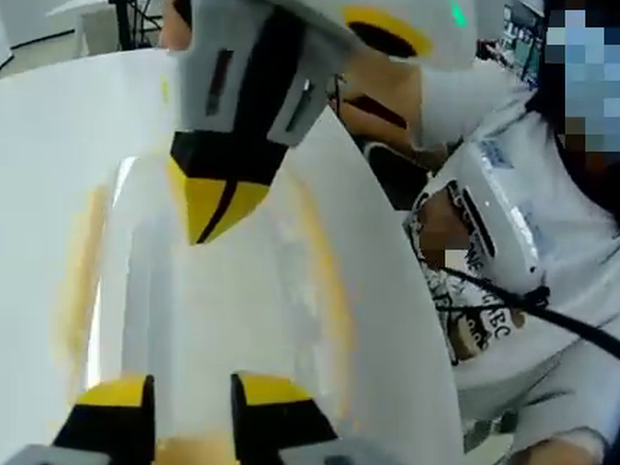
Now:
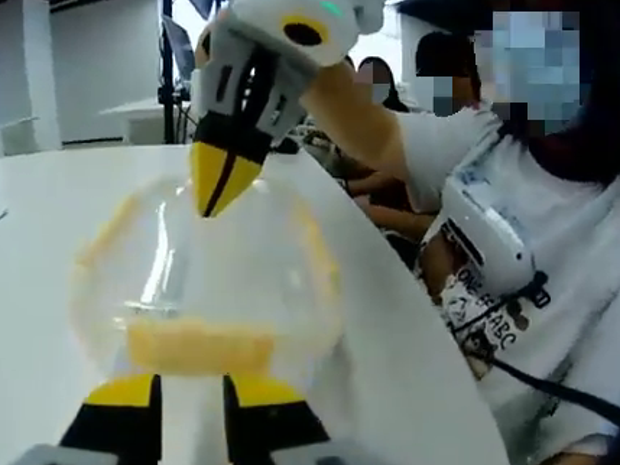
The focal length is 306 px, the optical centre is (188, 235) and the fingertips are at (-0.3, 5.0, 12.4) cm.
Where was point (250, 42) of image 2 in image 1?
[265, 6]
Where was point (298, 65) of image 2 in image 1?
[336, 38]
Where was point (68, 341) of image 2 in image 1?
[51, 346]
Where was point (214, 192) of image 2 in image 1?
[208, 225]
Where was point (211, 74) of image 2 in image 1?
[198, 69]
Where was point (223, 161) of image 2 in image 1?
[220, 192]
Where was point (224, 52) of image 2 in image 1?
[219, 26]
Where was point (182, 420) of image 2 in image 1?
[176, 418]
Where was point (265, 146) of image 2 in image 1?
[276, 160]
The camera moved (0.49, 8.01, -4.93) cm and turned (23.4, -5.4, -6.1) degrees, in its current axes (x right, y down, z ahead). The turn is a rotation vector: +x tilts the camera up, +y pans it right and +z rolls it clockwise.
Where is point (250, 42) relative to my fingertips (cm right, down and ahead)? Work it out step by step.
In image 1: (265, 6)
Lens distortion: large, but it has little effect on this depth
With the camera's turn undone = (265, 6) rotated by (-23.4, 5.4, 6.1) degrees = (295, 167)
Shift in y = 167 - 42 = 125 px
Pixels from centre = 167 - 235 = -68 px
Depth = (focal length · move down - pixels from centre · move ahead) / shift = (306 · 8.01 - (-68) · (-4.93)) / 125 = (2451.06 - 335.24) / 125 = 2115.82 / 125 = 16.9 cm
Right of the camera ≈ 4.1 cm
Down from the camera ≈ -12.6 cm
From the fingertips = (right, down, depth) - fingertips = (4.1, -12.6, 16.9) - (-0.3, 5.0, 12.4) = (4.4, -17.6, 4.5) cm
Is that point where the fingertips would close? no
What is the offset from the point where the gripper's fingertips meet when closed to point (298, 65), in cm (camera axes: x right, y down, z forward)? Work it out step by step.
In image 1: (336, 38)
Lens distortion: large, but it has little effect on this depth
With the camera's turn undone = (336, 38) rotated by (-23.4, 5.4, 6.1) degrees = (361, 195)
Shift in y = 195 - 65 = 130 px
Pixels from centre = 195 - 235 = -40 px
Depth = (focal length · move down - pixels from centre · move ahead) / shift = (306 · 8.01 - (-40) · (-4.93)) / 130 = (2451.06 - 197.2) / 130 = 2253.86 / 130 = 17.3 cm
Right of the camera ≈ 7.4 cm
Down from the camera ≈ -11.4 cm
From the fingertips = (right, down, depth) - fingertips = (7.4, -11.4, 17.3) - (-0.3, 5.0, 12.4) = (7.7, -16.4, 4.9) cm
Is that point where the fingertips would close? no
